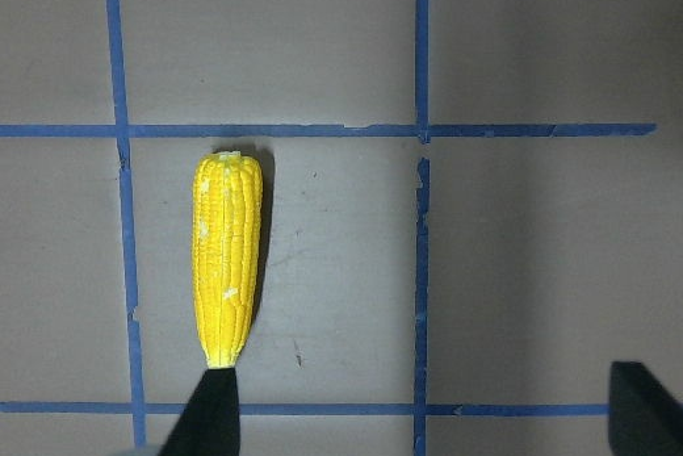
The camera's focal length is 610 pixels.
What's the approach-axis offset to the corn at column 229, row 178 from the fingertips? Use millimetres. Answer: Around 286mm.
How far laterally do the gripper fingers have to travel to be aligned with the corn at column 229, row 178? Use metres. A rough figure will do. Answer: 0.12m to the left.
